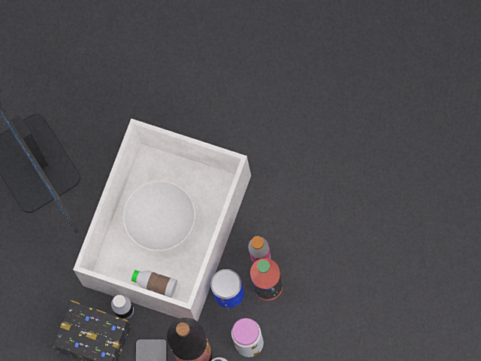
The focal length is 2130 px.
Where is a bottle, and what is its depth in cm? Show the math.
Location: (122, 307)
Edges: (114, 311), (131, 302)
Size in pixels = √((131 - 114)² + (311 - 302)²) = 19 px
True size ≈ 4.7 cm
Distance from the camera = focal length × true size / size in pixels = 2130 × 4.7 / 19 = 526.9 cm
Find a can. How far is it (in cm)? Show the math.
Location: (227, 288)
Edges: (213, 293), (241, 283)
Size in pixels = √((241 - 213)² + (293 - 283)²) = 30 px
True size ≈ 7.1 cm
Distance from the camera = focal length × true size / size in pixels = 2130 × 7.1 / 30 = 504.1 cm
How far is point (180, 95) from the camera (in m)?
5.395
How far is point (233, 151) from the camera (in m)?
5.345
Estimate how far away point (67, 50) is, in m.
5.448
